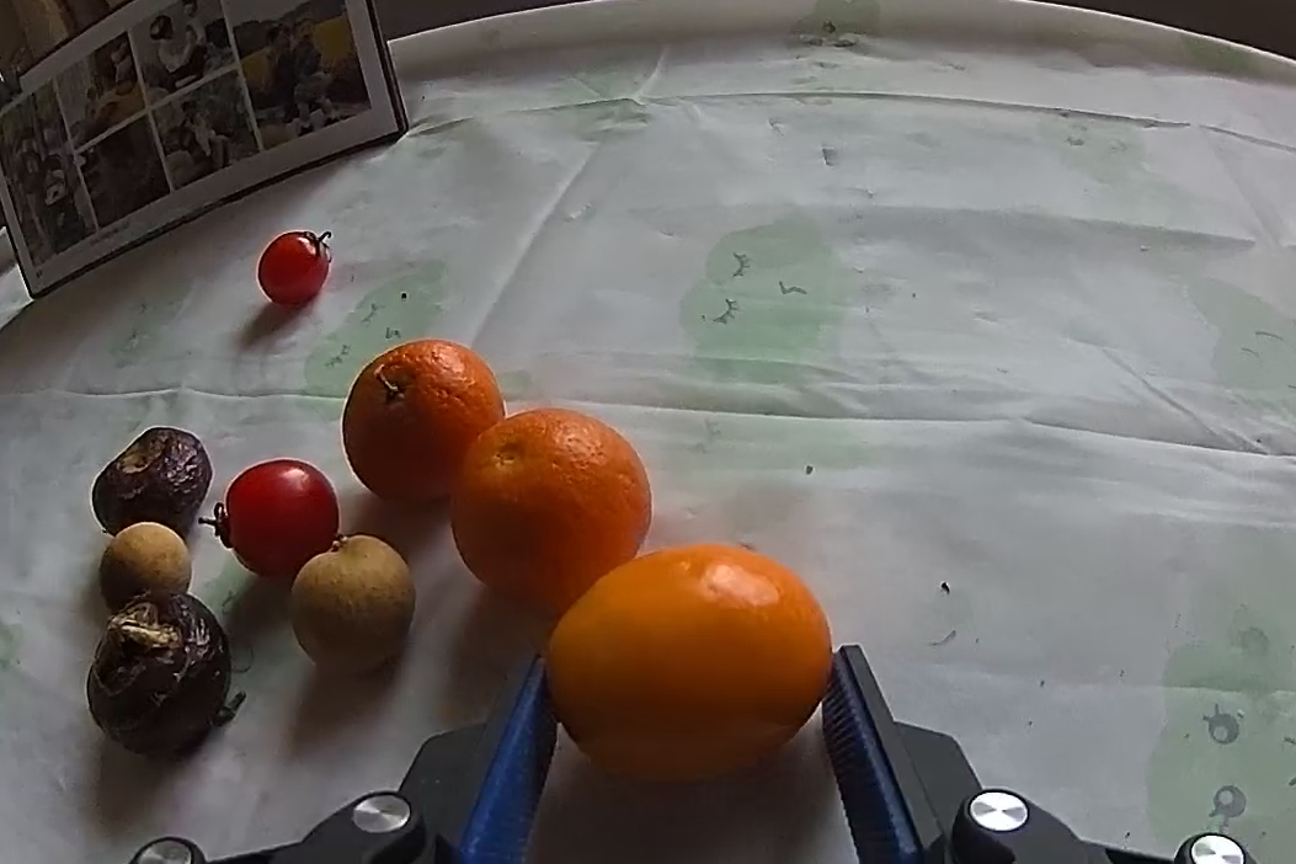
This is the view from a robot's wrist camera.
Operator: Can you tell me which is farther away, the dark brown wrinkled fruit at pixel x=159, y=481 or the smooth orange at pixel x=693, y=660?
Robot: dark brown wrinkled fruit
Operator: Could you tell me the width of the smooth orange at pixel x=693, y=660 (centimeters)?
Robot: 4.3
